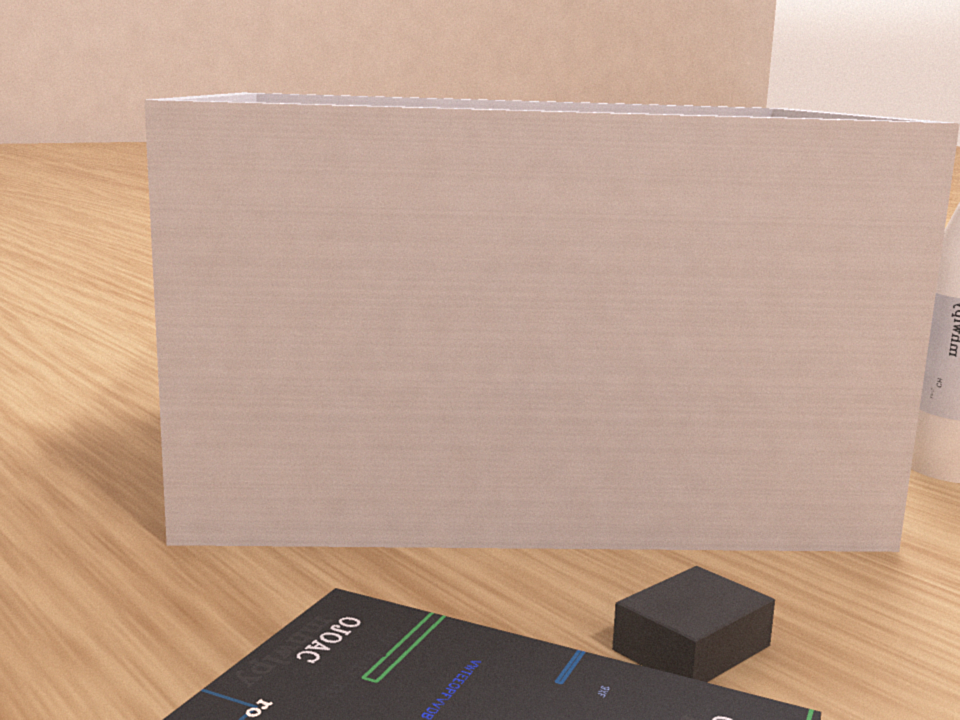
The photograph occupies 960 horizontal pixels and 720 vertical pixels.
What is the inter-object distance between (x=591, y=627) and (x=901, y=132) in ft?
0.895

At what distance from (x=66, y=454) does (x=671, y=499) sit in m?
0.375

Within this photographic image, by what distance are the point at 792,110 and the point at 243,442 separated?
1.389 ft

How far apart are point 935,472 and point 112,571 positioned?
0.488 metres

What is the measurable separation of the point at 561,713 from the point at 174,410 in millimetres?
257

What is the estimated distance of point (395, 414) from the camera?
526 millimetres

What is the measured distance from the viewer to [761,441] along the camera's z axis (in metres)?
0.538

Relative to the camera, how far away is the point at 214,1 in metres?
3.615

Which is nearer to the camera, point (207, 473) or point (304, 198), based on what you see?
point (304, 198)

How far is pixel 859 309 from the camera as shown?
522 millimetres

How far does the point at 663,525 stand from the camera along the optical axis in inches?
21.55

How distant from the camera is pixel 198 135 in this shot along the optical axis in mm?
488

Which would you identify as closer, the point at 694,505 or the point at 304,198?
the point at 304,198

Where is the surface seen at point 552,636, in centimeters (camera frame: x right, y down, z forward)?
(3.2, 12.0, 46.1)

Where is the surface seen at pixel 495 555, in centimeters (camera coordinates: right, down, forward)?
(0.8, 9.9, 53.8)

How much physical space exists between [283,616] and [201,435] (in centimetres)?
10.6

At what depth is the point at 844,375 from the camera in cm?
53.1

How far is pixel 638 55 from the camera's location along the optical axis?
16.370 feet

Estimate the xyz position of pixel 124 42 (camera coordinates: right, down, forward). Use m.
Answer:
(-1.157, -1.034, 3.450)

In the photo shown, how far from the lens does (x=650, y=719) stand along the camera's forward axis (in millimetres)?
360
